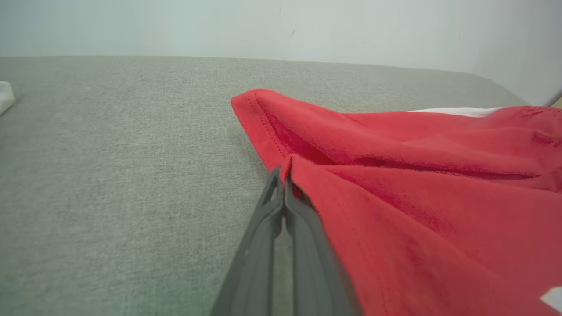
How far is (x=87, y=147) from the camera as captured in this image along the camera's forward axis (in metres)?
0.147

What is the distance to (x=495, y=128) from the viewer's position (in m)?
0.195

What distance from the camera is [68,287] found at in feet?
0.314

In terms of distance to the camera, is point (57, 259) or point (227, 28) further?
point (227, 28)

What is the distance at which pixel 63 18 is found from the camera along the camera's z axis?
0.338m

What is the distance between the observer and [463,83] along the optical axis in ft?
1.259

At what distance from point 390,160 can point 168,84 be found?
221mm

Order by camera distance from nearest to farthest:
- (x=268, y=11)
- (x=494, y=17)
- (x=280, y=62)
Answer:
(x=280, y=62) < (x=268, y=11) < (x=494, y=17)

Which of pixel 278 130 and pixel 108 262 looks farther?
pixel 278 130

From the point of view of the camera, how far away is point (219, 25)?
15.96 inches

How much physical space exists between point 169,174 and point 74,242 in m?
0.061

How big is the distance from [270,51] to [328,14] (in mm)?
140

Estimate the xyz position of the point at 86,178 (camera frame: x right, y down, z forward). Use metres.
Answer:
(-0.125, 0.007, 0.132)

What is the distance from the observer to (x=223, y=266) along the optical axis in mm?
113

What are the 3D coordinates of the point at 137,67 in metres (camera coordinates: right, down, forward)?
(-0.163, -0.114, 0.235)

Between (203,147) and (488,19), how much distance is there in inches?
30.83

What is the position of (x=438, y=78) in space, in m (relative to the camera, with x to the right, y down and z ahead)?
(0.285, -0.162, 0.372)

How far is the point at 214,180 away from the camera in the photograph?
145mm

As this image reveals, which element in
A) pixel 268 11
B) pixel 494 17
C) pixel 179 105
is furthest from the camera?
pixel 494 17

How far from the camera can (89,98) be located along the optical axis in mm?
185

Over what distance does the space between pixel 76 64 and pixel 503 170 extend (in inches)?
16.96

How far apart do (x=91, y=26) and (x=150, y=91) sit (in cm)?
31.6

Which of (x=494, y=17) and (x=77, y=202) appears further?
(x=494, y=17)
